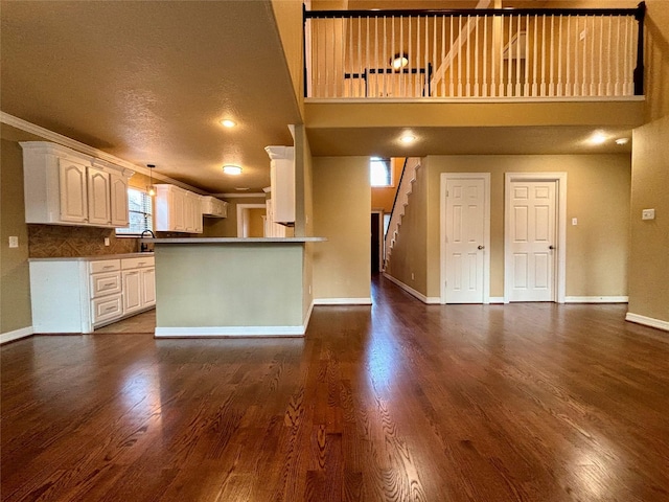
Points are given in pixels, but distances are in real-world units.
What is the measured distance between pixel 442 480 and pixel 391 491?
0.23m

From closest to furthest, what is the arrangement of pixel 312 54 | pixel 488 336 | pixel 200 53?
1. pixel 200 53
2. pixel 488 336
3. pixel 312 54

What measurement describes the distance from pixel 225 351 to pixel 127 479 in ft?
4.83

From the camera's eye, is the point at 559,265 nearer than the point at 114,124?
No

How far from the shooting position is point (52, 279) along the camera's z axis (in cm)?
330

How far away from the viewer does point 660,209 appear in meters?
3.28

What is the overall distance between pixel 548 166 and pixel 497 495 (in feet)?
16.2

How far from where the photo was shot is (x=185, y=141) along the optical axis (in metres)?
3.76

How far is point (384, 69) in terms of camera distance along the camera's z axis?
12.5ft

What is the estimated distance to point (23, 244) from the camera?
3225mm

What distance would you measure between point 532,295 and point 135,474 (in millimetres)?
5351

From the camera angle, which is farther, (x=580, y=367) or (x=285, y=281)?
(x=285, y=281)

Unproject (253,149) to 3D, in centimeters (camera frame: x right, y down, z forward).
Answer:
(-112, -140, 410)

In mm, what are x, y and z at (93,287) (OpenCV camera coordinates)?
(-2777, 416, 3432)

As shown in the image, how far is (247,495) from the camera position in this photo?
1156mm

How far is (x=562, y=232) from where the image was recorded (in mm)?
4664

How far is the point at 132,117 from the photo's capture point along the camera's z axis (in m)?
3.03

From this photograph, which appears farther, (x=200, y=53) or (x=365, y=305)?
(x=365, y=305)

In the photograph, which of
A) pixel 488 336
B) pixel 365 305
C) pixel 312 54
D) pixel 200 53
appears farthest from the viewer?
pixel 365 305

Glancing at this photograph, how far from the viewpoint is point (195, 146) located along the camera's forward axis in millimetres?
3980

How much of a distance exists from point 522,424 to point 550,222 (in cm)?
419

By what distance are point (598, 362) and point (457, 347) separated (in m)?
1.06

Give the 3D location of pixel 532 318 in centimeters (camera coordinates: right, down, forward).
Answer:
(252, 86, 378)
